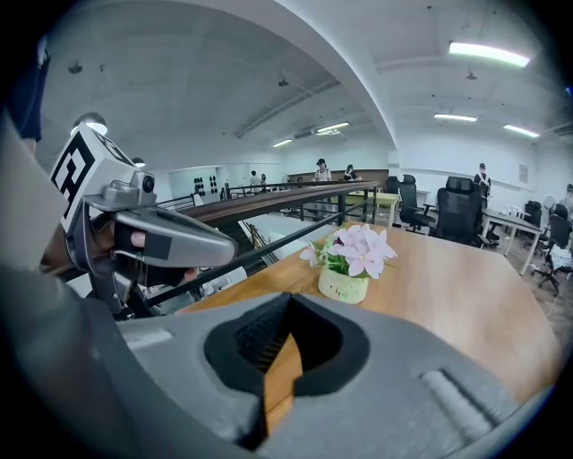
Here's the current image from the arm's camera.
The nearer to the camera, of point (329,186) and point (337,297), is point (337,297).
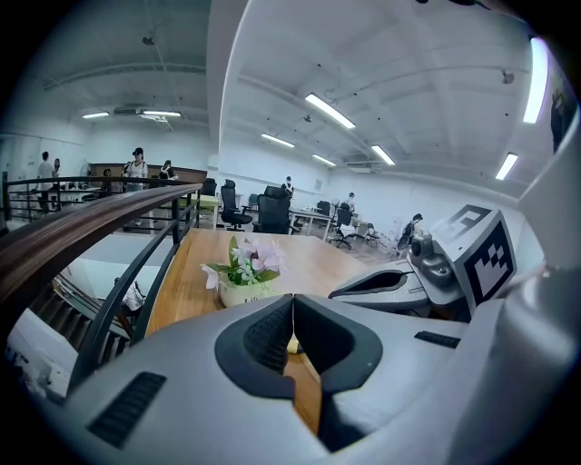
The nearer to the camera, of point (309,148) and point (344,231), is point (344,231).
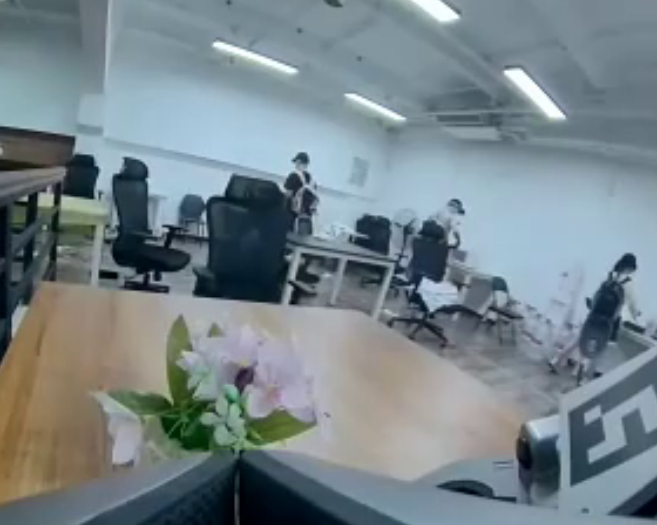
The nearer to the camera, of point (271,432) and point (400,387), is point (271,432).
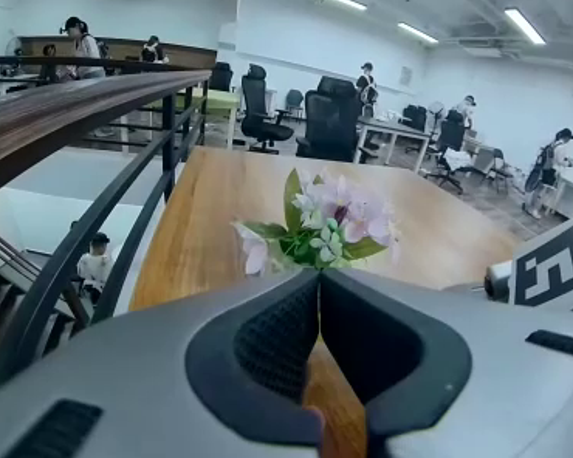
The nearer to the camera, of point (448,183) and point (322,124), is point (322,124).
